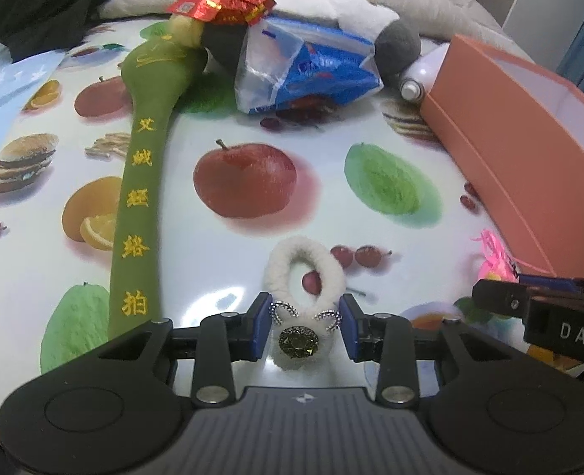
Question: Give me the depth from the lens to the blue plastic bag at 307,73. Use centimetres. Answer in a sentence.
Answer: The distance between the lens and the blue plastic bag at 307,73 is 25 cm.

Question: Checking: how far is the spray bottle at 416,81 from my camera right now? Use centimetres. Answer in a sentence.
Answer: The z-distance from the camera to the spray bottle at 416,81 is 33 cm.

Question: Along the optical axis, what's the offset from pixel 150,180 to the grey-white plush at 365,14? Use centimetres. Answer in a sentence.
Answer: The difference in camera distance, the grey-white plush at 365,14 minus pixel 150,180, is 9 cm.

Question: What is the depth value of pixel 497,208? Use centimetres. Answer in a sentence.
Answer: The camera is separated from pixel 497,208 by 26 cm.

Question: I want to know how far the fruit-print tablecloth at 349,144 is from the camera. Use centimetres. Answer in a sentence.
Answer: The fruit-print tablecloth at 349,144 sits 30 cm from the camera.

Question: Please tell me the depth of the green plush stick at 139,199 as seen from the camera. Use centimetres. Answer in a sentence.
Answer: Judging by eye, the green plush stick at 139,199 is 19 cm from the camera.

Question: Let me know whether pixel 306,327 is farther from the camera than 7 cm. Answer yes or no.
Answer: yes

